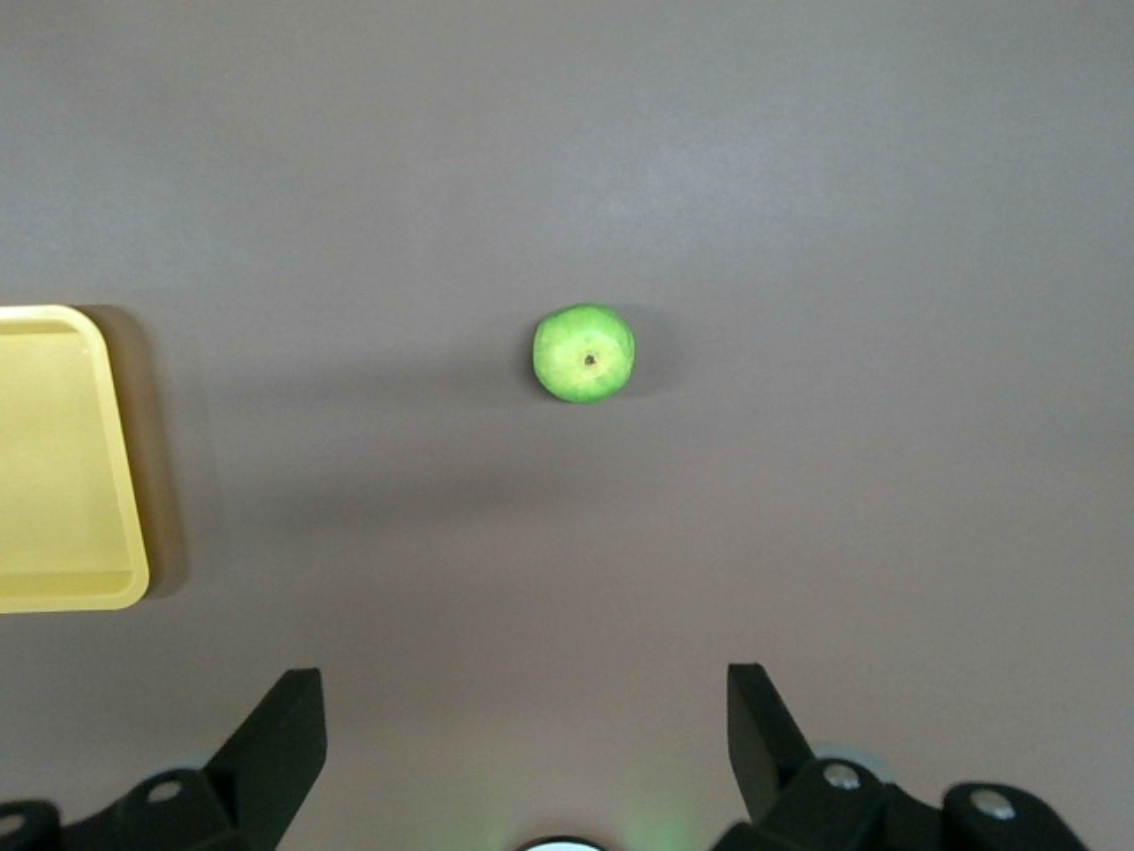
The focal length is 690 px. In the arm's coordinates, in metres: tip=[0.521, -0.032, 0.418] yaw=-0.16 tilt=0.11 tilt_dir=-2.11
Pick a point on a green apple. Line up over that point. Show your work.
Green apple: pixel (585, 344)
Where the gripper would land: (571, 402)
Offset right in the image ≈ 0.011 m
Offset up in the image ≈ 0.044 m
Image right, in the arm's axes = (cos(yaw), sin(yaw)) = (cos(-0.16), sin(-0.16)) = (0.987, -0.159)
Image up, in the arm's axes = (-sin(yaw), cos(yaw)) = (0.159, 0.987)
Move = offset right * image right + offset up * image up = 0.011 * (0.987, -0.159) + 0.044 * (0.159, 0.987) = (0.018, 0.042) m
Target = tip + move = (0.521, -0.032) + (0.018, 0.042) = (0.539, 0.010) m
Distance to move = sqrt(0.018^2 + 0.042^2) = 0.046 m
Already lined up (within 0.02 m)? 0.046 >= 0.02, so no
